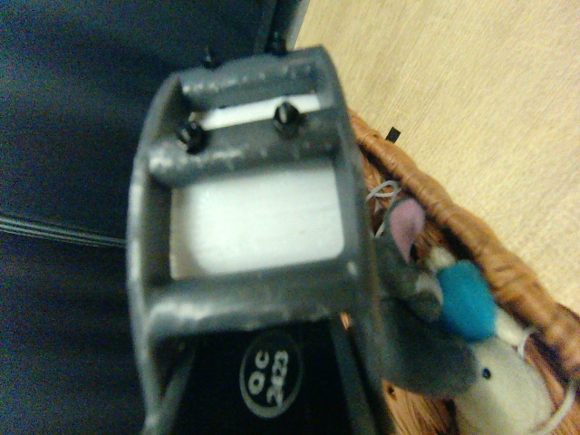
The distance between the lens and the surface at (x=559, y=210) is 0.12 m.
The surface at (x=543, y=211) appears at a camera distance of 0.13 m.
Looking through the camera, the surface at (x=541, y=171) is about 0.13 m away.
The distance between the lens and the surface at (x=555, y=267) is 0.12 m.
The straight-line distance between the surface at (x=555, y=267) and the surface at (x=559, y=210) is 0.03 m.
The distance from the surface at (x=543, y=211) to the surface at (x=541, y=171) is 0.02 m.
